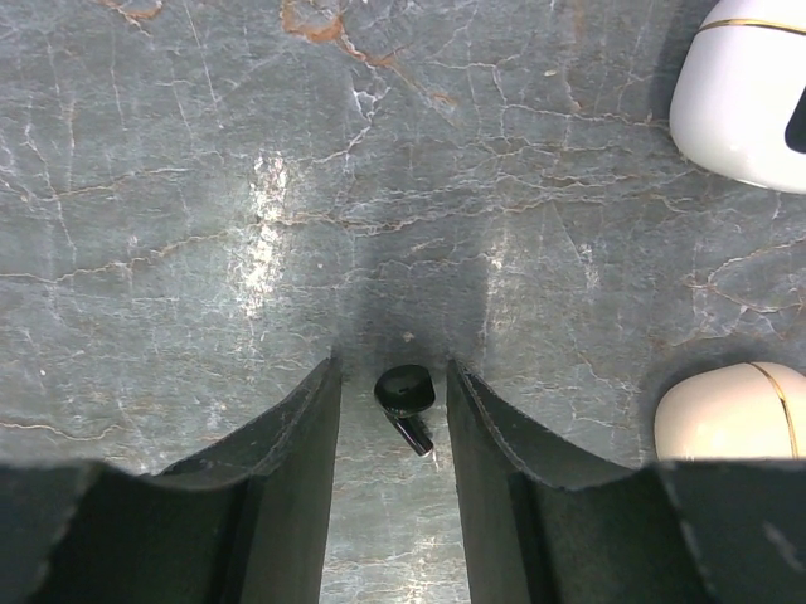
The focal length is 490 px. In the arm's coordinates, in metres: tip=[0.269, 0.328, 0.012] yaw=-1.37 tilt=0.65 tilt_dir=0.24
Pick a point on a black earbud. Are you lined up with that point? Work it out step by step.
Black earbud: at (404, 389)
Spot straight below the gripper: (394, 371)
Gap right in the picture ≈ 0.003 m
Gap up in the picture ≈ -0.006 m
Picture right, in the arm's axes = (cos(yaw), sin(yaw)) = (cos(-1.37), sin(-1.37)) = (0.199, -0.980)
Picture up, in the arm's axes = (-sin(yaw), cos(yaw)) = (0.980, 0.199)
Move = gap right · picture right + gap up · picture up = 0.003 · (0.199, -0.980) + (-0.006) · (0.980, 0.199) = (-0.005, -0.004) m
Goal = tip + move = (0.269, 0.328) + (-0.005, -0.004) = (0.264, 0.324) m
Distance to move = √((-0.005)² + (-0.004)²) = 0.006 m
Lined up (within 0.02 m)? 0.006 < 0.02, so yes
